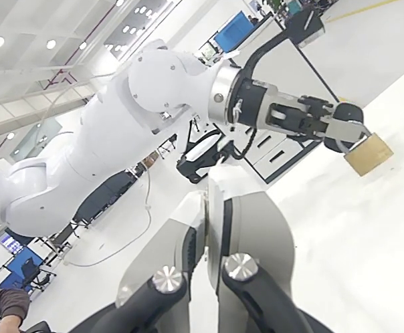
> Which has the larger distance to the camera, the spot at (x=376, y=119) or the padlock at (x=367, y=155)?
spot at (x=376, y=119)
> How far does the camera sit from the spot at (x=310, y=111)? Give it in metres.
0.4
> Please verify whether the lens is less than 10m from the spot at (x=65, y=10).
Yes
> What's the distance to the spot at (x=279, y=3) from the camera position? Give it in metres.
5.8
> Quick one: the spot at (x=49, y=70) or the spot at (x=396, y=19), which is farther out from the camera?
spot at (x=49, y=70)
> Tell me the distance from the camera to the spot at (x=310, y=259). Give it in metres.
0.4
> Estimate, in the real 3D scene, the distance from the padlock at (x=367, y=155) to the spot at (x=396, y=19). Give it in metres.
3.3
